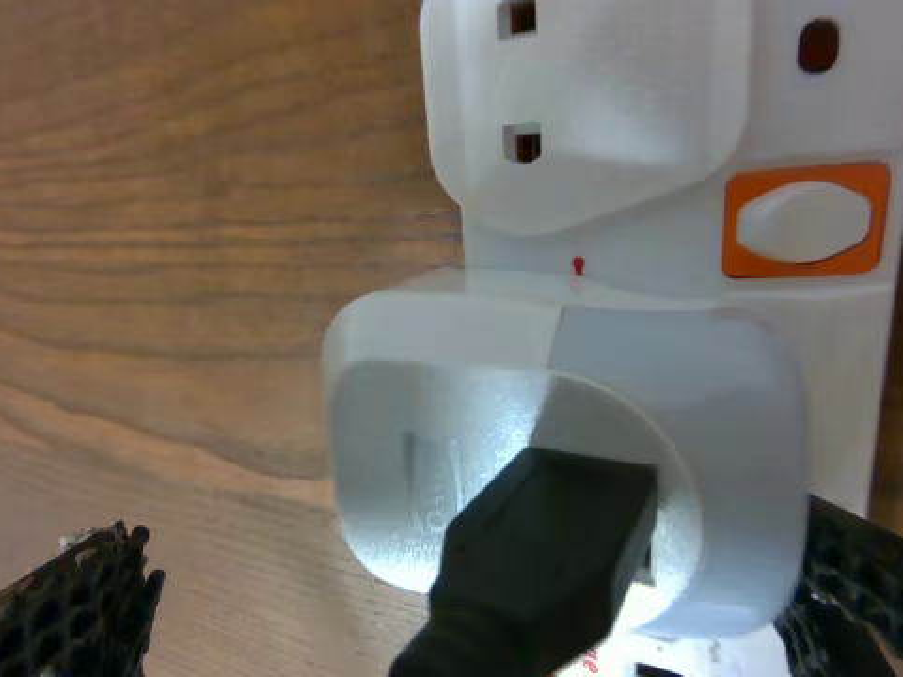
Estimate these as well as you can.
How much more forward travel do the fingers need to be level with the white adapter near x=674, y=134? A rough figure will do.
18mm
Shift needed to aim at the white adapter near x=674, y=134, excluding any forward motion? A rough figure will do.
Right 34mm, up 61mm
